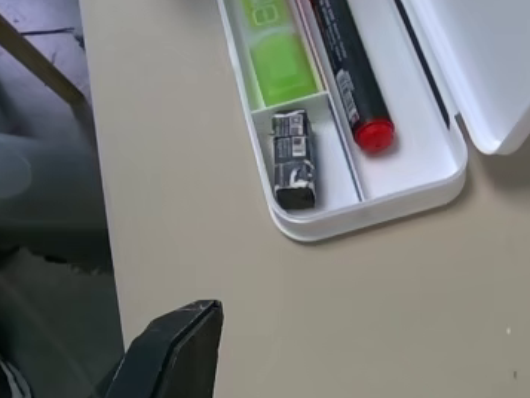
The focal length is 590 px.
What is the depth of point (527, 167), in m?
0.25
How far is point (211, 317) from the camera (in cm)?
11.2
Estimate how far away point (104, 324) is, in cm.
107.1
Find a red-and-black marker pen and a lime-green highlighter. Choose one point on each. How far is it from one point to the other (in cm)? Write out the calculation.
Red-and-black marker pen: at (367, 110), depth ≈ 25.2 cm
Lime-green highlighter: at (278, 51), depth ≈ 27.3 cm
Gap across the image ≈ 5.3 cm
Depth gap = 27.3 - 25.2 = 2.1 cm
Total distance = √(gap across the image² + depth gap²) = √(5.3² + 2.1²) = 5.7 cm
